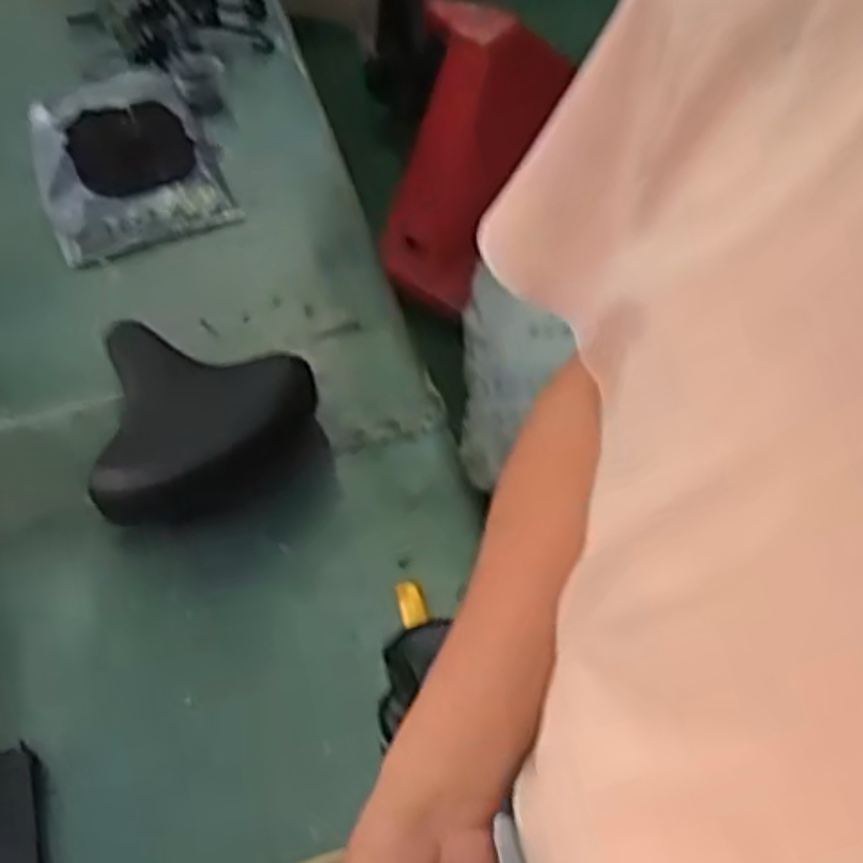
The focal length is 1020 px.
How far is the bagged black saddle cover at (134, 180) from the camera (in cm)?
127.5
